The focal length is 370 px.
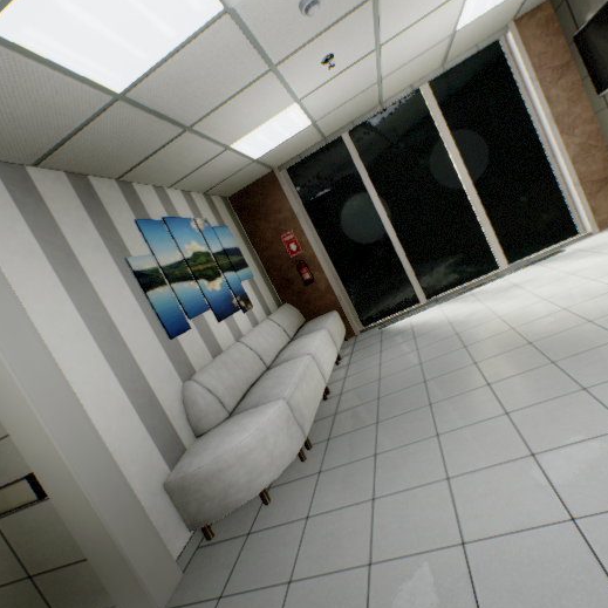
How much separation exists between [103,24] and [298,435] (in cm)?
318

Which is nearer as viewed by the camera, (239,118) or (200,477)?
(200,477)

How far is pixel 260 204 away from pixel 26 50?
479cm

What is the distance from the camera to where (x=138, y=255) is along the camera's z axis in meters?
3.77

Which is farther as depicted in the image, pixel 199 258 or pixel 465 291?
pixel 465 291

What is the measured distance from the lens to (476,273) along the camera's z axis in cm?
643

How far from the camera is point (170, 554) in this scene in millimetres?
2611

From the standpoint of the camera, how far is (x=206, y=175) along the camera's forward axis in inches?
205

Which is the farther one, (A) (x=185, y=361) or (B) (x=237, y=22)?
(A) (x=185, y=361)

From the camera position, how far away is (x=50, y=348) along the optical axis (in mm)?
2516

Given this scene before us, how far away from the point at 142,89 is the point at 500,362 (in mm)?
3707

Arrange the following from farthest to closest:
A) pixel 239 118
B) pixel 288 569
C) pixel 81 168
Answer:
pixel 239 118 > pixel 81 168 > pixel 288 569

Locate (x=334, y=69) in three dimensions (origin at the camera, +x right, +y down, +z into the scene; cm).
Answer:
(32, -252, 411)

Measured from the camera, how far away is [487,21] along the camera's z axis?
5.01 meters

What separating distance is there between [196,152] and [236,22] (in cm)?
186

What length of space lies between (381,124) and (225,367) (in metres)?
4.77

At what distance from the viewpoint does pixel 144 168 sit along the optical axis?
407 cm

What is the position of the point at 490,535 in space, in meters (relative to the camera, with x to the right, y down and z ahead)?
(0.90, 1.13, 1.81)

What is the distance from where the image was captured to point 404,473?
2.55 meters

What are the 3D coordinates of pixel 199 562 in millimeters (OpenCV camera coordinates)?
(-764, 1892, 2674)

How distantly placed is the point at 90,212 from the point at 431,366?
3.71m

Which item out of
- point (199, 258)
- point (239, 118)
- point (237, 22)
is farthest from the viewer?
point (199, 258)

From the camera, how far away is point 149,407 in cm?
307
